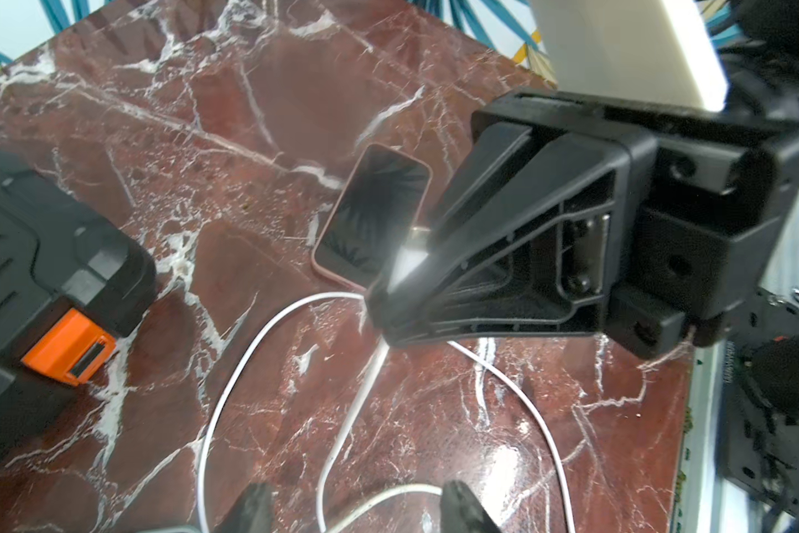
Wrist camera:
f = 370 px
[INFO] the pink-cased phone located at (352, 286) from gripper fingertips: 0.232 m.
